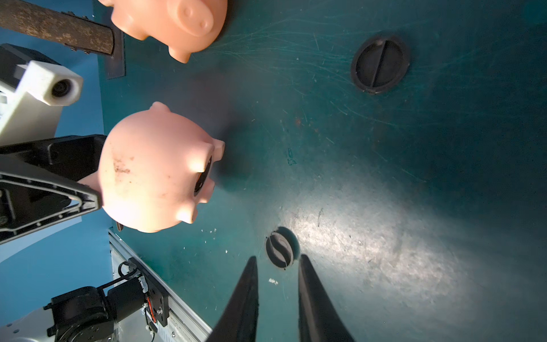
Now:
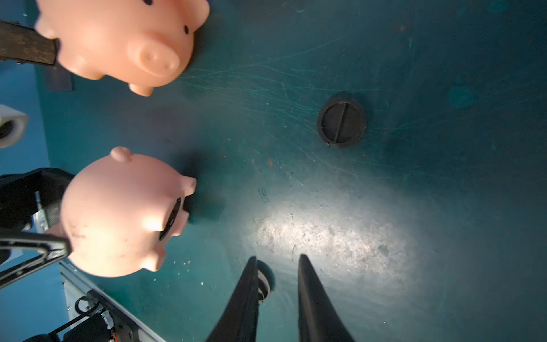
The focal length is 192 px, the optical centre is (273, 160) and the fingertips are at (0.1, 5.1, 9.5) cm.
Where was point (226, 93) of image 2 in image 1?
[257, 54]
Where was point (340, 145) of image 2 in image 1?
[378, 90]
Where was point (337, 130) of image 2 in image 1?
[374, 73]
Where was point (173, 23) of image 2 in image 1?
out of view
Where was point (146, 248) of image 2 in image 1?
[184, 192]
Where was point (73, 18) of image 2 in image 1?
out of view
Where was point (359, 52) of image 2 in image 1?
out of view
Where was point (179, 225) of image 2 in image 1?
[207, 193]
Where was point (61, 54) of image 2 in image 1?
[114, 14]
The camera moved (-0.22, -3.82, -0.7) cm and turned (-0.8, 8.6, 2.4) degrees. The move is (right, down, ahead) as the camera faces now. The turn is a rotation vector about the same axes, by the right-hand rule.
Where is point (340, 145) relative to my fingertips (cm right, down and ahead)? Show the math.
In image 1: (378, 90)
Lens distortion: small
With the camera's turn undone = (378, 90) rotated by (0.8, -8.6, -2.4) degrees = (341, 88)
Shift in y = 88 - 145 = -57 px
Pixels from centre = 88 - 160 = -72 px
Depth = (focal length * move down - pixels from centre * move ahead) / shift = (192 * (-3.82) - (-72) * (-0.7)) / (-57) = (-733.44 - 50.4) / (-57) = -783.84 / (-57) = 13.8 cm
Right of the camera = (x - centre x) * depth / focal length = (340 - 273) * 13.8 / 192 = 4.8 cm
Down from the camera = (y - centre y) * depth / focal length = (145 - 160) * 13.8 / 192 = -1.1 cm
From the fingertips = (right, down, depth) - fingertips = (4.8, -1.1, 13.8) - (0.1, 5.1, 9.5) = (4.7, -6.2, 4.3) cm
Between the fingers? no
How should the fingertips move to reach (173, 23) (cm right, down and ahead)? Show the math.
In image 1: out of view, so can't triangulate
Estimated depth ≈ 16.7 cm
Right of the camera ≈ -8.7 cm
Down from the camera ≈ -11.0 cm
From the fingertips = (right, down, depth) - fingertips = (-8.7, -11.0, 16.7) - (0.1, 5.1, 9.5) = (-8.8, -16.1, 7.2) cm
Between the fingers? no
